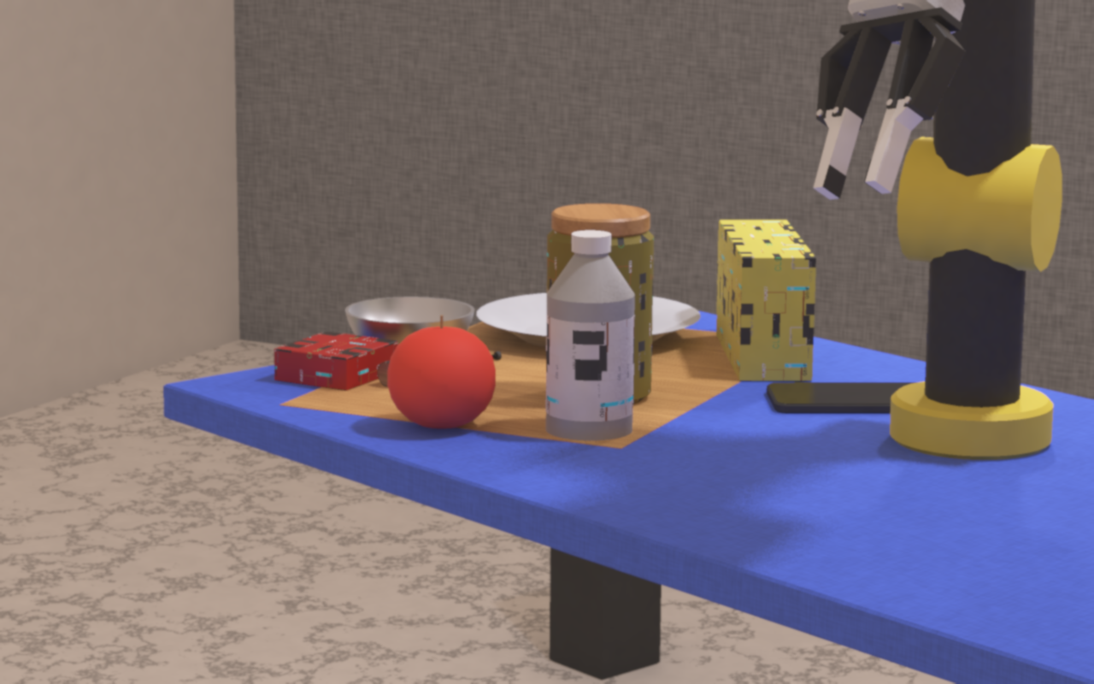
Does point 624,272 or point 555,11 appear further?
point 555,11

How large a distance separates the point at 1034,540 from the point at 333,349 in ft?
2.201

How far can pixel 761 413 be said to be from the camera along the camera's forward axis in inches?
83.83

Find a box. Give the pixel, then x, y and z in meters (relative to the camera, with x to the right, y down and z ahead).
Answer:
(332, 360), at (-0.175, 0.015, 2.190)

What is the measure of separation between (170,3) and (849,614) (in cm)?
484.8

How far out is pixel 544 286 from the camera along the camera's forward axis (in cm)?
625.3

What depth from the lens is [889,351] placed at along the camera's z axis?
5874mm

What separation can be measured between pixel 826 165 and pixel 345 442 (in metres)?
0.489

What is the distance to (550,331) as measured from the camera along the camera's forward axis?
6.690ft

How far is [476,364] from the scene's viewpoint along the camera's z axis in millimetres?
2041

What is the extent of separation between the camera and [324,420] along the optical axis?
2.096 metres

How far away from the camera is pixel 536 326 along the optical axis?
242.4 centimetres

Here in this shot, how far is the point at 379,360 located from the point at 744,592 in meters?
0.589

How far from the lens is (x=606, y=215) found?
2127mm

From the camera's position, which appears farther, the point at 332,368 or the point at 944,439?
the point at 332,368

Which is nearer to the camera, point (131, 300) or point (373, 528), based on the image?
point (373, 528)

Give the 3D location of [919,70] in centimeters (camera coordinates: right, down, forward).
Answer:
(24.0, -17.5, 172.3)

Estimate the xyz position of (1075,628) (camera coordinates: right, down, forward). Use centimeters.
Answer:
(31.8, 17.3, 161.0)
